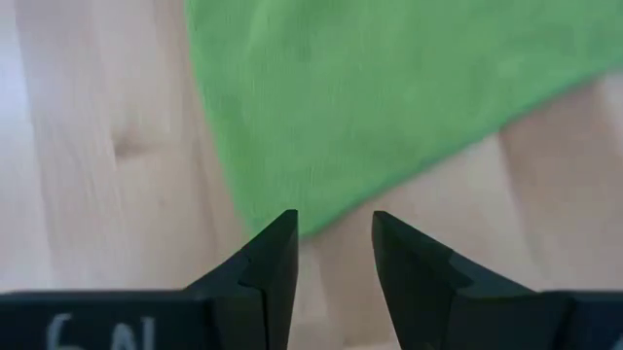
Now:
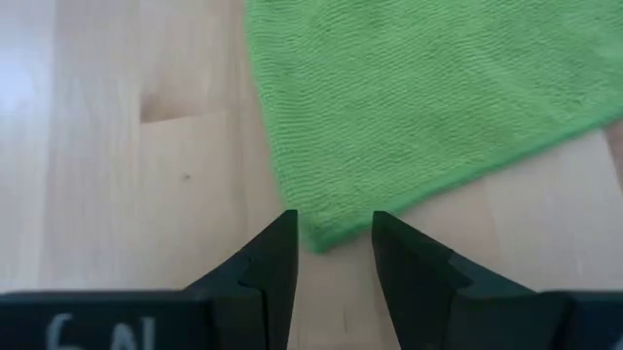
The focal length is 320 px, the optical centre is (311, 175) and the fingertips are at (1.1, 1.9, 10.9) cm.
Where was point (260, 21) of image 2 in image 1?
[204, 60]
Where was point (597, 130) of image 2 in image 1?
[496, 134]
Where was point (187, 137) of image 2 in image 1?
[157, 169]
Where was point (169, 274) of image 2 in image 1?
[158, 279]
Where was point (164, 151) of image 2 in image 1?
[140, 182]
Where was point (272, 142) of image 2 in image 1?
[227, 164]
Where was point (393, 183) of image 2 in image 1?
[330, 192]
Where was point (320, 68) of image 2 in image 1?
[263, 99]
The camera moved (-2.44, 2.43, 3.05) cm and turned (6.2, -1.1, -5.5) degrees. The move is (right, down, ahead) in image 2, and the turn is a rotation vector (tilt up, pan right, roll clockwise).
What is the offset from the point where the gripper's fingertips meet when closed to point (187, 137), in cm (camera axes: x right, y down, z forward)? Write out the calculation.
Match in image 1: (157, 169)
Lens distortion: small
Without the rotation = (157, 169) rotated by (-6.2, 1.1, 5.5) degrees = (164, 189)
Parallax in y = 189 - 137 = 52 px
Pixels from centre = 189 - 175 = 14 px
Depth = (focal length × move down - pixels from centre × move ahead) / parallax = (320 × 2.43 - 14 × 3.05) / 52 = (777.6 - 42.7) / 52 = 734.9 / 52 = 14.1 cm
Right of the camera = (x - centre x) × depth / focal length = (187 - 311) × 14.1 / 320 = -5.5 cm
Down from the camera = (y - centre y) × depth / focal length = (137 - 175) × 14.1 / 320 = -1.7 cm
From the fingertips = (right, down, depth) - fingertips = (-5.5, -1.7, 14.1) - (1.1, 1.9, 10.9) = (-6.6, -3.6, 3.2) cm
Between the fingers? no
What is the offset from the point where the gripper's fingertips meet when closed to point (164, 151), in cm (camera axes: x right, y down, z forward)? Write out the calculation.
Match in image 1: (140, 182)
Lens distortion: small
Without the rotation = (140, 182) rotated by (-6.2, 1.1, 5.5) degrees = (145, 200)
Parallax in y = 200 - 151 = 49 px
Pixels from centre = 200 - 175 = 25 px
Depth = (focal length × move down - pixels from centre × move ahead) / parallax = (320 × 2.43 - 25 × 3.05) / 49 = (777.6 - 76.25) / 49 = 701.35 / 49 = 14.3 cm
Right of the camera = (x - centre x) × depth / focal length = (164 - 311) × 14.3 / 320 = -6.6 cm
Down from the camera = (y - centre y) × depth / focal length = (151 - 175) × 14.3 / 320 = -1.1 cm
From the fingertips = (right, down, depth) - fingertips = (-6.6, -1.1, 14.3) - (1.1, 1.9, 10.9) = (-7.7, -3.0, 3.4) cm
Between the fingers? no
